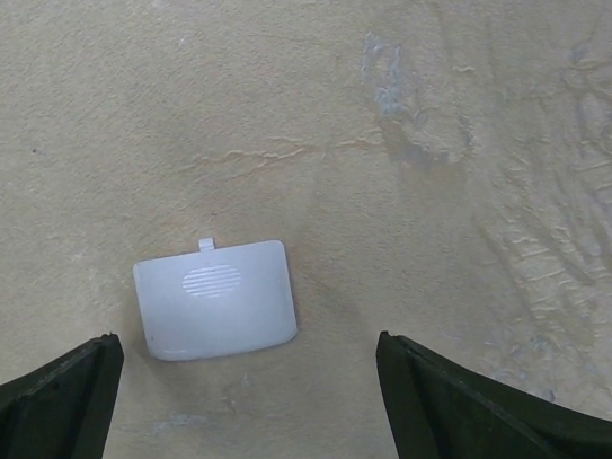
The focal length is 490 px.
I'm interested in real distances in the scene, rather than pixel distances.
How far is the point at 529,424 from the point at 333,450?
0.117 meters

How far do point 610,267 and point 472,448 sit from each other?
0.116m

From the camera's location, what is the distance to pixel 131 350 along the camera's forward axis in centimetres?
16.0

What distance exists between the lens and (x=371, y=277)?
0.538 ft

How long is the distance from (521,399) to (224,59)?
0.382 feet

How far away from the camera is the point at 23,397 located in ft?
0.268

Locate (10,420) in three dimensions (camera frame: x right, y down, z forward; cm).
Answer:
(-4.8, 3.1, 7.4)

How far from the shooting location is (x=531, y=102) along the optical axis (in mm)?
158

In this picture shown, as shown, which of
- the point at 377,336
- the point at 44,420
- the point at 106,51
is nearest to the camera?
the point at 44,420

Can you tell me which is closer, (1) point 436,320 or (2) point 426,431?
(2) point 426,431

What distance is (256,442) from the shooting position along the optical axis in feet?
0.563

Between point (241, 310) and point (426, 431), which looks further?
point (241, 310)

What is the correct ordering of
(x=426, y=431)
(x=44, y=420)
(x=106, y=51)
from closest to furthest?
(x=44, y=420), (x=426, y=431), (x=106, y=51)

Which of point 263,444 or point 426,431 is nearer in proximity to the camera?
point 426,431

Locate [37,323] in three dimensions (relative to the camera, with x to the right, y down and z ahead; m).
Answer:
(-0.090, 0.031, 0.154)

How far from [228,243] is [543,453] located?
0.360ft

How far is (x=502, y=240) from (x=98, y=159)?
0.132 m

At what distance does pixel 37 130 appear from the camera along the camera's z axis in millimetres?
143

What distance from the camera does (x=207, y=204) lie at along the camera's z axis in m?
0.153

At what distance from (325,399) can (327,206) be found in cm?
6.8

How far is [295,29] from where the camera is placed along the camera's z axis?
0.146 m

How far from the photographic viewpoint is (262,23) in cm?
14.5

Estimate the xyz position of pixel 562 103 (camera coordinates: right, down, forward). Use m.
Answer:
(0.078, -0.039, 0.160)
